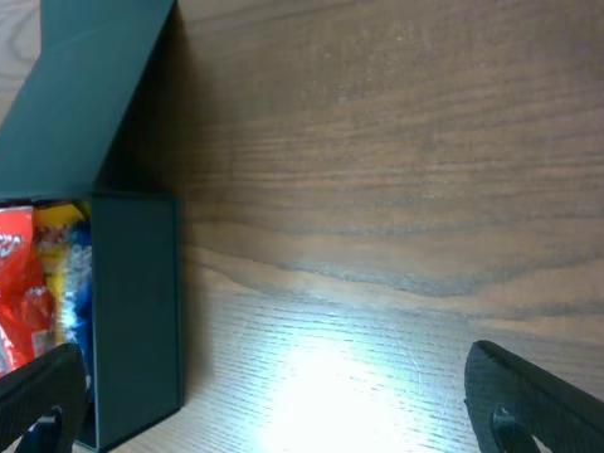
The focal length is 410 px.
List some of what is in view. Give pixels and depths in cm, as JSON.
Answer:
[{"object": "container", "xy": [134, 313], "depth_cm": 28.8}]

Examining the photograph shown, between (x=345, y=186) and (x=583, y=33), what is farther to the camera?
(x=345, y=186)

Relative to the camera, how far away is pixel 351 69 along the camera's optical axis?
0.262 m

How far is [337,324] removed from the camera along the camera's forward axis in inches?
10.63

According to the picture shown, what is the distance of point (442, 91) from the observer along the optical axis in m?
0.238

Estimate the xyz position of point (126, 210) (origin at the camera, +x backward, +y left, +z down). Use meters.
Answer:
(-0.284, 0.126, -0.011)

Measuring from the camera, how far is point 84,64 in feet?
1.160

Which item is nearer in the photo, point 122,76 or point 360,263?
point 360,263

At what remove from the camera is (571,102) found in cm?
21.1

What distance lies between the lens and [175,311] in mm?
325

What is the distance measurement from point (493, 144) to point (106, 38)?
336mm

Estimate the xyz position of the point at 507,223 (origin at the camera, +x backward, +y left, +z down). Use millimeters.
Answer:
(-224, -108, -2)

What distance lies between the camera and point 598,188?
0.207 m

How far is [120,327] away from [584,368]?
27.4 centimetres

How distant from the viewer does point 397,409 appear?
25.4cm

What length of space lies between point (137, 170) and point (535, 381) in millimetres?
346

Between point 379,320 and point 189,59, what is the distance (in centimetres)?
24.7

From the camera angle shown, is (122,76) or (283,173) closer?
(283,173)
